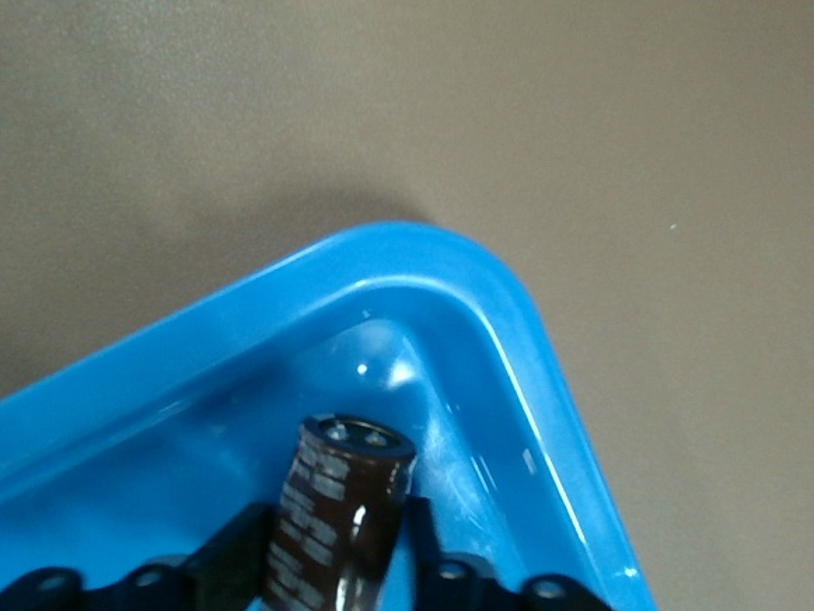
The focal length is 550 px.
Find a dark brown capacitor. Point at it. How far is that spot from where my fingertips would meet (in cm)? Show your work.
Where the fingertips would meet: pixel (336, 547), depth ≈ 16.4 cm
Dark brown capacitor: pixel (335, 543), depth ≈ 12.2 cm
Ahead = object depth - fingertip depth = 12.2 - 16.4 = -4.2 cm
Right of the fingertips ≈ 0.3 cm
Down from the fingertips ≈ -1.7 cm
Total distance = √(ahead² + right² + down²) = √((-4.2)² + 0.3² + (-1.7)²) = 4.5 cm
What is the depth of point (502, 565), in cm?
16.7
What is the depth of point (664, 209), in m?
0.155
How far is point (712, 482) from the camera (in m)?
0.176
